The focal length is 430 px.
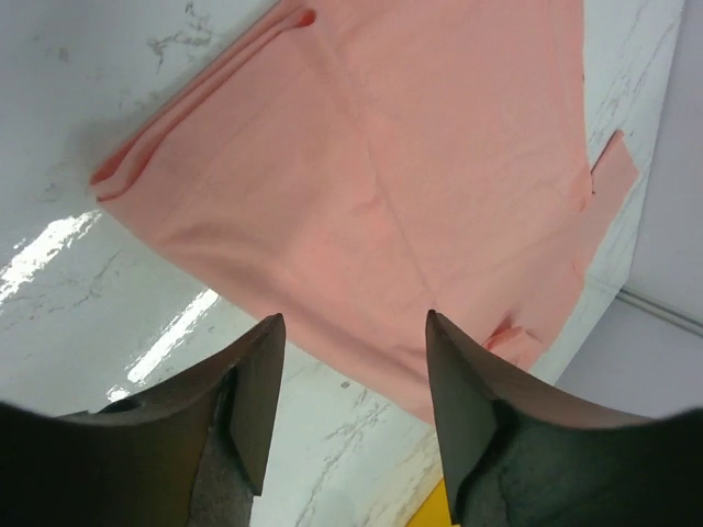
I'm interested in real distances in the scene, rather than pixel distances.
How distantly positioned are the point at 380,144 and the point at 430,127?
44mm

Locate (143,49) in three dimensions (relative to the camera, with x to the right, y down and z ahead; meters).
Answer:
(-0.077, -0.077, 0.152)

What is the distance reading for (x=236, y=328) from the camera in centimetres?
23.9

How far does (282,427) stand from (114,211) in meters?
0.203

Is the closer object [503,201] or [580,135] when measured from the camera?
[503,201]

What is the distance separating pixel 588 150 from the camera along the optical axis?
47.8 centimetres

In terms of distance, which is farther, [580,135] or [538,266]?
[538,266]

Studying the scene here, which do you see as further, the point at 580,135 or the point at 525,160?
the point at 580,135

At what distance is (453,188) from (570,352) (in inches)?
28.17

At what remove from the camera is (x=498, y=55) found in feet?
0.959

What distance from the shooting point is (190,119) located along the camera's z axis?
173 millimetres

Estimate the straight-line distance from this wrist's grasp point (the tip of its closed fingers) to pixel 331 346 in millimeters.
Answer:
162

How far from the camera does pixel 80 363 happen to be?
18.7 centimetres

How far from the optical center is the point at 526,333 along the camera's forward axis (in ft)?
1.986

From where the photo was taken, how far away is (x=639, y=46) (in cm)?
45.1

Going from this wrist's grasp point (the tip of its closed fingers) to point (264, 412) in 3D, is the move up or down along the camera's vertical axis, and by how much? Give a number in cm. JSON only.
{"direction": "down", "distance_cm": 1.7}

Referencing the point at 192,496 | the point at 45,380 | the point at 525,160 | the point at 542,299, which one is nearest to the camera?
the point at 192,496

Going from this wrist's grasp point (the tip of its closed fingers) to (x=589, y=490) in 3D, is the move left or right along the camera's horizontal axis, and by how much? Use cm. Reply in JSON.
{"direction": "right", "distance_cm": 2.7}

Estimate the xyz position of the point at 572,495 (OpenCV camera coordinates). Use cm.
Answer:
(2.5, 2.7, 5.0)

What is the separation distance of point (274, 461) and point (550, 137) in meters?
0.370

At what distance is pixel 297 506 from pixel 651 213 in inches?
30.28

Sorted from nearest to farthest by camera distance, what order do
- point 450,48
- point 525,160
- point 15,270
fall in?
point 15,270, point 450,48, point 525,160

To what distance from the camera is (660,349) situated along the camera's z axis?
3.036ft

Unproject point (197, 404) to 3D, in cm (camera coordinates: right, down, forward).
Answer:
(-2.7, 2.3, 7.1)

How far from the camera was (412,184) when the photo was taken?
0.289 metres

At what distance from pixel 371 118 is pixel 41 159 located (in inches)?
6.15

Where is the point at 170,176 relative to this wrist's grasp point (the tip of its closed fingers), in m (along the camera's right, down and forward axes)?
(-0.076, -0.056, 0.029)
